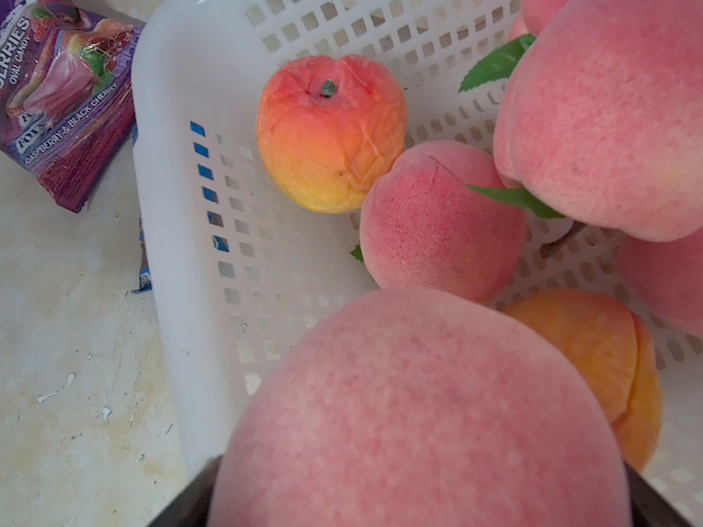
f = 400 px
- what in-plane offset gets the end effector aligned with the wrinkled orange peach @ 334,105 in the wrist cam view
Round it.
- Left: 0.03 metres / up: 0.06 metres.
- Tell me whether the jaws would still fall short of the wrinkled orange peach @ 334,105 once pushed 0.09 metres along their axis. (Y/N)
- Y.
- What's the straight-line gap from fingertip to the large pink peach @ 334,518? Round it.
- 0.04 metres.
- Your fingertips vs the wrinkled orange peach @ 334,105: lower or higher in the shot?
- Lower.
